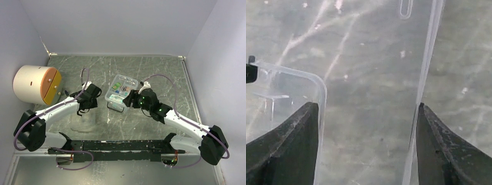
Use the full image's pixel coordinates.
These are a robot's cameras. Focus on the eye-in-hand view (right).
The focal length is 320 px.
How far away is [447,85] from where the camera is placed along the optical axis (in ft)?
0.672

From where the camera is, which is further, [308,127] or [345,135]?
[345,135]

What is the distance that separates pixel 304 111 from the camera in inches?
5.22

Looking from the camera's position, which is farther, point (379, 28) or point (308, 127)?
point (379, 28)

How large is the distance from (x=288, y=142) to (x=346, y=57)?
10.9 cm

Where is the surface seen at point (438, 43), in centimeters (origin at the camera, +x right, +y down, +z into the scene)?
(4.3, -3.0, 19.6)

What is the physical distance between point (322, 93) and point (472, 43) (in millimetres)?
99

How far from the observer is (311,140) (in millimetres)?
125

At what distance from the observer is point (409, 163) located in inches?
8.80

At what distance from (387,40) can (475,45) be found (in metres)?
0.055

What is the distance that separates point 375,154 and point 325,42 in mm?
83

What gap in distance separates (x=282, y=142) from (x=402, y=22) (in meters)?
0.120

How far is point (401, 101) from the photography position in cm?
20.9

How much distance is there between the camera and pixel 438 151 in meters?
0.091

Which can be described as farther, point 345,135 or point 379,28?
point 345,135

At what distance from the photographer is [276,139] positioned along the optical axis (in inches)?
3.96

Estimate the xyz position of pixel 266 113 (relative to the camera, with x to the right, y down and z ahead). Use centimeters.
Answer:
(-6.7, 1.3, 21.4)

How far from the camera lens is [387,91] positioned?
0.679 ft

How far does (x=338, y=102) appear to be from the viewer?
0.210 m

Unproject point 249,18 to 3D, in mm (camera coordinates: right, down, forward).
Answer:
(-71, -44, 194)

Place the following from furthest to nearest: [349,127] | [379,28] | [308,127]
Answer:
[349,127]
[379,28]
[308,127]

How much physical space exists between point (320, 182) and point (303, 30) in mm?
106

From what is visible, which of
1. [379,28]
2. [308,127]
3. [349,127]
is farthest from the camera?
[349,127]
